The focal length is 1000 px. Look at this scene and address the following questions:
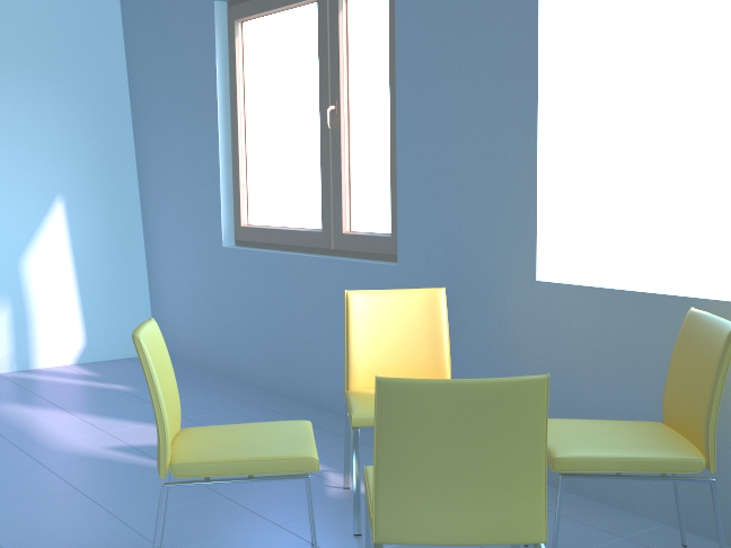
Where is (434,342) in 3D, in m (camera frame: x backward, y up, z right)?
(-3.40, -0.23, 0.23)

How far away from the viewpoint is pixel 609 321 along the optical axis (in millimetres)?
3252

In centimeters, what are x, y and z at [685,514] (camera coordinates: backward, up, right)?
(-308, -73, 96)

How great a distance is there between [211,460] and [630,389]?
4.59 feet

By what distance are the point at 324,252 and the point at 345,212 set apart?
0.27 metres

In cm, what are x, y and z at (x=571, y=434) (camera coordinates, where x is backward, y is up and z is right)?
(-276, -44, 56)

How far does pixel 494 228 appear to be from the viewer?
3.63m

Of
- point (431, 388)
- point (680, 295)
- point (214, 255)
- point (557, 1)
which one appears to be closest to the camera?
point (431, 388)

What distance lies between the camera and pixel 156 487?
3495 millimetres

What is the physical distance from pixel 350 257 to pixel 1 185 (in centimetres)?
232

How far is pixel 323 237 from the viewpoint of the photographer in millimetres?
4602

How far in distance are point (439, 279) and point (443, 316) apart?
1.64ft

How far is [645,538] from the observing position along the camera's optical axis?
119 inches

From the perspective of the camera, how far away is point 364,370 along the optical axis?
3.38 m

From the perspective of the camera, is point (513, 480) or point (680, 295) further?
point (680, 295)

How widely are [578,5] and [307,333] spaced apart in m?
1.94

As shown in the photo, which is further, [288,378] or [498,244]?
[288,378]

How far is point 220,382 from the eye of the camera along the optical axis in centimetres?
524

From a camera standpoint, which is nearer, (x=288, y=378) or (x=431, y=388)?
(x=431, y=388)

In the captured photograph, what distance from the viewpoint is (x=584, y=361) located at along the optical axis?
334 centimetres

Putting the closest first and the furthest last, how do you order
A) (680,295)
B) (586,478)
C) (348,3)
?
1. (586,478)
2. (680,295)
3. (348,3)

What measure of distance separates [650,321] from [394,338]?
817 millimetres

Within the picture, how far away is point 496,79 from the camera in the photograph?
3572 millimetres
